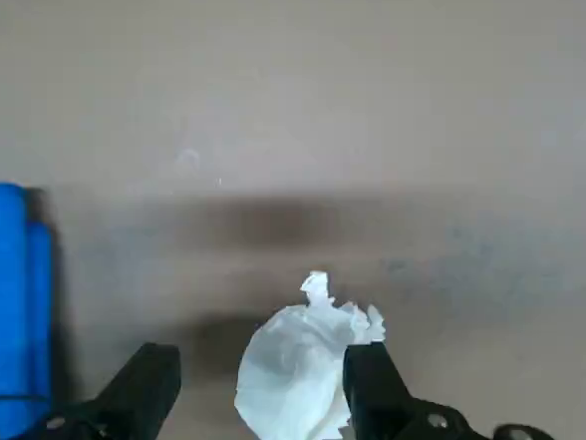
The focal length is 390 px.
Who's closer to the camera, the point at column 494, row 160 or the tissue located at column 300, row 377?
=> The tissue located at column 300, row 377.
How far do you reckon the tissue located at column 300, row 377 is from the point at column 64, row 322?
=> ~13.7 cm.
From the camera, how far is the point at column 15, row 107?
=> ~20.4 cm.
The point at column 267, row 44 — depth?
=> ~20.9 cm.
